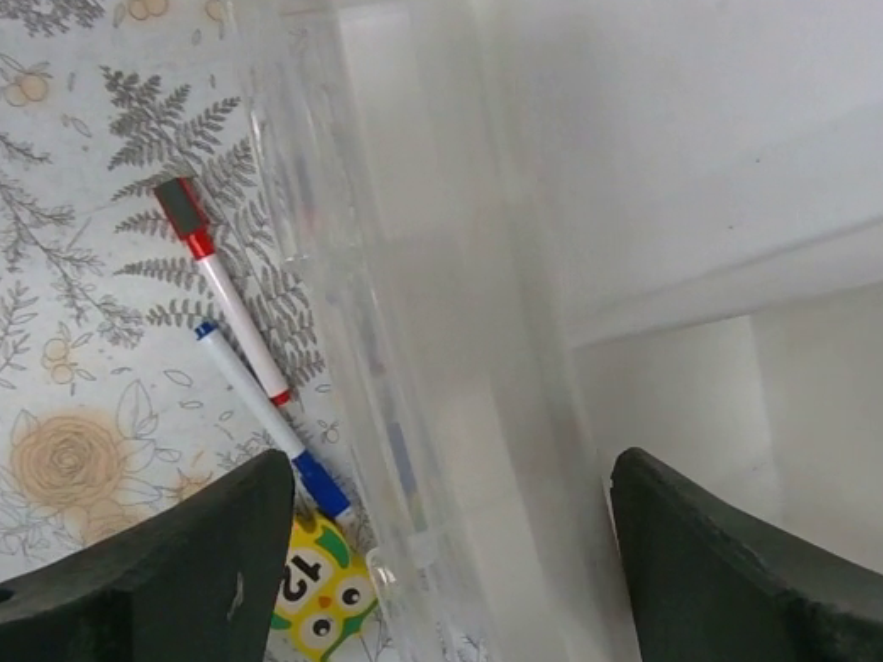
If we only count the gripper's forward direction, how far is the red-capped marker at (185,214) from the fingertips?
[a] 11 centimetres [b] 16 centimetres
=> [b] 16 centimetres
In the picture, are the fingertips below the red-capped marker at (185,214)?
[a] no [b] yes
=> [b] yes
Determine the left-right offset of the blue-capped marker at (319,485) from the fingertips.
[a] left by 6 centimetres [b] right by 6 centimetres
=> [a] left by 6 centimetres
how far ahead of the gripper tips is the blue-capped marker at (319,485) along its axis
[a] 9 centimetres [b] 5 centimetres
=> [a] 9 centimetres
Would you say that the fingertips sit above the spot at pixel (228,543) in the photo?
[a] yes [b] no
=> [a] yes
